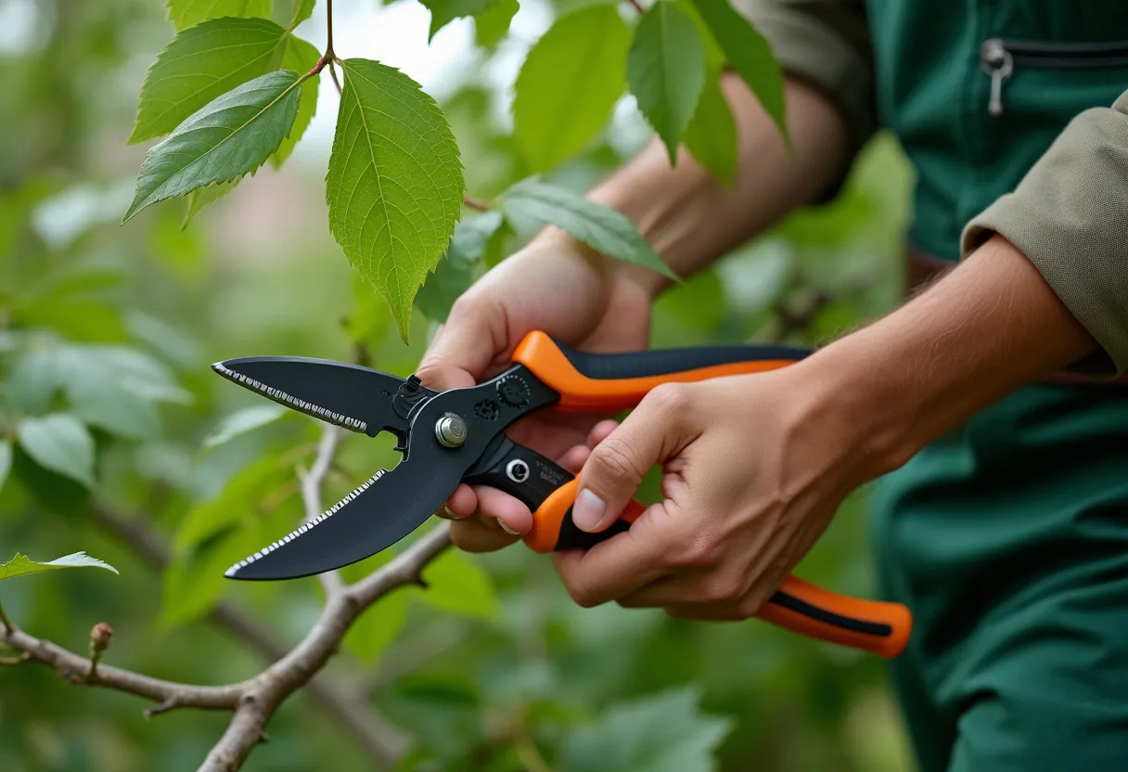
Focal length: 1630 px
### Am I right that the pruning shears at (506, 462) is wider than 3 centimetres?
Yes

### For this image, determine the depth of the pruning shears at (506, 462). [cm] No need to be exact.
Roughly 49 centimetres.

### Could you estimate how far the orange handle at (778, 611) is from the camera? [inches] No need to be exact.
I'd say 20 inches.

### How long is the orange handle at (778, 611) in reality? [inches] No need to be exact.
I'd guess 5 inches.

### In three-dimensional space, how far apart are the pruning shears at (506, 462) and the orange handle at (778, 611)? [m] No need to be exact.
My estimate is 0.10 metres.

